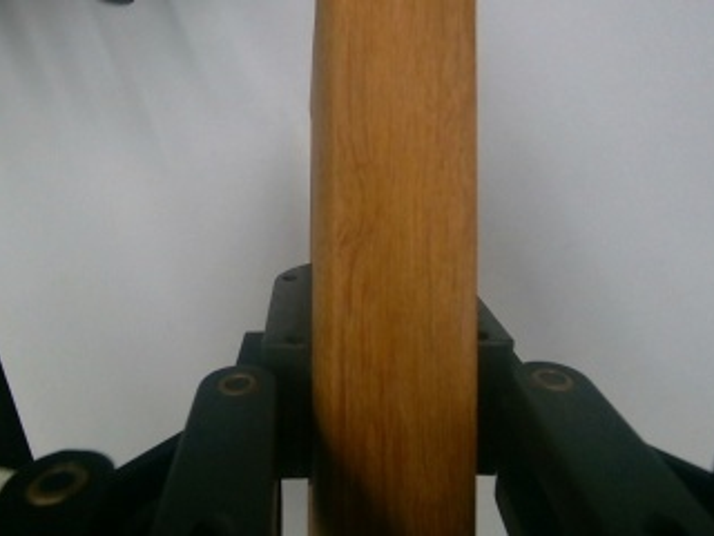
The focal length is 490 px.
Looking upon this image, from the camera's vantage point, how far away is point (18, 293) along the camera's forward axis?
223 millimetres

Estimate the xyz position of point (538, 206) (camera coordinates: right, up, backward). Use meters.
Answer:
(0.084, 0.029, -0.232)

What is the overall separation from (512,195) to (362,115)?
7.07 inches

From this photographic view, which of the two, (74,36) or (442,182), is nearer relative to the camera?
(442,182)

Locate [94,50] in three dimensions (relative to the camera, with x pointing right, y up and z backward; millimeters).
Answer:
(-131, 109, -233)

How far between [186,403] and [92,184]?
0.379ft

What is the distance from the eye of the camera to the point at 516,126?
0.235 metres

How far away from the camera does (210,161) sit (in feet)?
0.757

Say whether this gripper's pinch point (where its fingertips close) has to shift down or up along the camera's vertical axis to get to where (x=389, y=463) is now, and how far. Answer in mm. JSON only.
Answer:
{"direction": "down", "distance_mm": 21}

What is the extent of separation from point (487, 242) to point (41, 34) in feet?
0.800

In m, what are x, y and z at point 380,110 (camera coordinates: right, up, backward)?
(0.003, 0.022, -0.068)

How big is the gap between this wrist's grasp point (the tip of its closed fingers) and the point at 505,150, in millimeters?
152

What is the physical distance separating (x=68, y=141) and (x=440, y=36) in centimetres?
22.5

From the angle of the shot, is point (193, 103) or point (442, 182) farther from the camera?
point (193, 103)

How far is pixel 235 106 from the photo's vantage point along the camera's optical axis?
23.3 centimetres

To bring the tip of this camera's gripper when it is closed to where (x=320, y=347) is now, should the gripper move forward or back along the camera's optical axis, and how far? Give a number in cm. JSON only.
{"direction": "back", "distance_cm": 4.0}

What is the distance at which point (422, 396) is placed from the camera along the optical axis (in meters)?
0.069

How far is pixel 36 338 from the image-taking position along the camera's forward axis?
0.222m

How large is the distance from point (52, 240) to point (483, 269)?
0.207 metres

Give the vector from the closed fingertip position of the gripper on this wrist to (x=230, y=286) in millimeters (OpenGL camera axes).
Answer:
(-61, -3, -113)

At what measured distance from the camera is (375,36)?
67 mm

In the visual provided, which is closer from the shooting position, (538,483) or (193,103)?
(538,483)

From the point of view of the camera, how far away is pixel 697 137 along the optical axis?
0.236 meters

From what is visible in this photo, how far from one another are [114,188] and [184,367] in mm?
93

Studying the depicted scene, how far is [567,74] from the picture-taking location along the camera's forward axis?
0.237 metres
